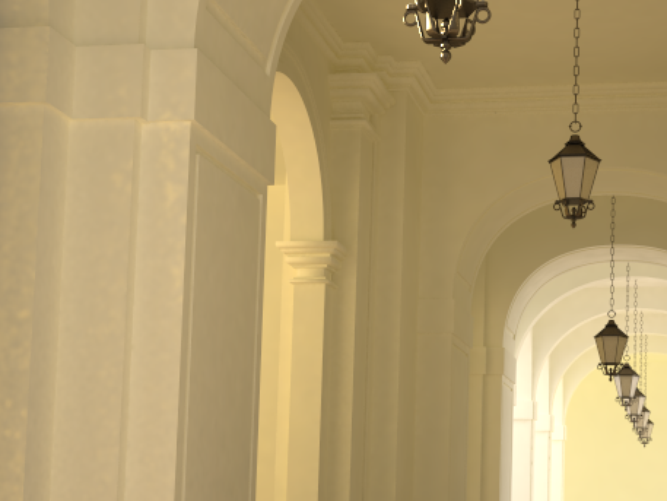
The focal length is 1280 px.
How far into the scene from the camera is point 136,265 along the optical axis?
7588 millimetres

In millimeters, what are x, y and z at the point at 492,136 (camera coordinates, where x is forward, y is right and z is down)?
(16067, 1989, -1404)

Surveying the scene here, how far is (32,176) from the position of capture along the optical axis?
742 centimetres

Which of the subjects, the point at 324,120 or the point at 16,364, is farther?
the point at 324,120

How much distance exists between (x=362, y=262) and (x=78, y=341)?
7.34 meters

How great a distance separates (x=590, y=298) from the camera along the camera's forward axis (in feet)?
94.6

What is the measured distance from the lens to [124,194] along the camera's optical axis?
7.59m

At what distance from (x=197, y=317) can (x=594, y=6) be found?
7.28 metres

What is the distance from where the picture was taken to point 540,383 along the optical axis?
32.4 metres

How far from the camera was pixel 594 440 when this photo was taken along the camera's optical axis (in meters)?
40.9

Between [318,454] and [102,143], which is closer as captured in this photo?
[102,143]

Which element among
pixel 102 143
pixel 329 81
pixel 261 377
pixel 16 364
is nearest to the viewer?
pixel 16 364

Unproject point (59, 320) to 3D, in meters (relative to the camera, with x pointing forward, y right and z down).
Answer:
(7.54, -1.56, 0.42)

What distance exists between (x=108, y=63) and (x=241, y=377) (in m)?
2.10

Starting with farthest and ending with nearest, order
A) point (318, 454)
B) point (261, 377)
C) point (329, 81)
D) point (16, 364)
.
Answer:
point (261, 377), point (329, 81), point (318, 454), point (16, 364)

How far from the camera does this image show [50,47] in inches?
296

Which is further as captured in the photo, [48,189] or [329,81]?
[329,81]

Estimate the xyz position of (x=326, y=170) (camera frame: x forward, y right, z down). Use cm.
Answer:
(1424, -6, -86)

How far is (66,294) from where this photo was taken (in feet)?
24.8

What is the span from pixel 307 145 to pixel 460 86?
9.82 ft

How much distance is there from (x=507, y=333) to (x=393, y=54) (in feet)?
22.1

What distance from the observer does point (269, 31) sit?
29.2ft

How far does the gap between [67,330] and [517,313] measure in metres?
14.2
